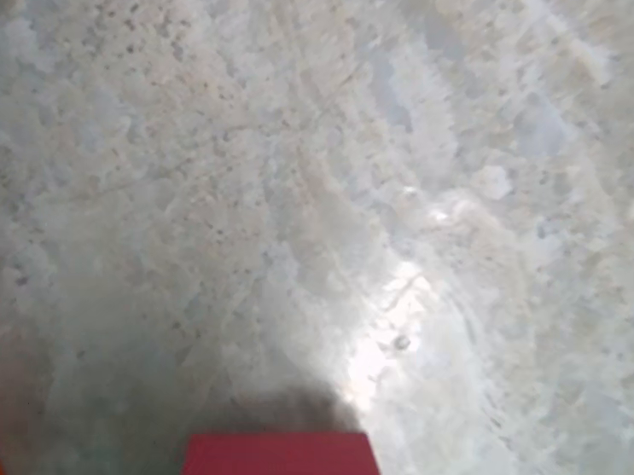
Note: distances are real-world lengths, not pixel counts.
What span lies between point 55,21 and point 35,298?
43 millimetres

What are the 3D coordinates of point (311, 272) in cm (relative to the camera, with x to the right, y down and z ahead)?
(-0.2, 0.6, 10.4)

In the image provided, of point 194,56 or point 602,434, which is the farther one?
point 602,434

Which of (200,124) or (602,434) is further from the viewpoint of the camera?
(602,434)

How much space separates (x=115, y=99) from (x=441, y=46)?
0.06 metres

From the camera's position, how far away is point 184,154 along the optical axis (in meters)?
0.10

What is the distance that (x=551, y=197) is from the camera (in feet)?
0.38

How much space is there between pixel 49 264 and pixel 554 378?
0.10m

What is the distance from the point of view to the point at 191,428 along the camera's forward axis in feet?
0.34

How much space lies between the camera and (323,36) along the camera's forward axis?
0.327 feet

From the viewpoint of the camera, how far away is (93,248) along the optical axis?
9.4cm

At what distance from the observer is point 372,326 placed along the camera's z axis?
10.8 centimetres

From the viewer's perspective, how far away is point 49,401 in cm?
9.6

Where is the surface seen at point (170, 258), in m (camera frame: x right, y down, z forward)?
(-0.026, 0.003, 0.098)

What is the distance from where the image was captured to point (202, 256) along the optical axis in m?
0.10

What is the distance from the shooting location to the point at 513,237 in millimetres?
113

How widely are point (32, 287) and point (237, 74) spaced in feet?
0.16

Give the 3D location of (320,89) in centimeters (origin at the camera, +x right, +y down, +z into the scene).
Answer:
(0.0, -2.5, 10.1)

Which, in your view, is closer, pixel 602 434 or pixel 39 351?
pixel 39 351
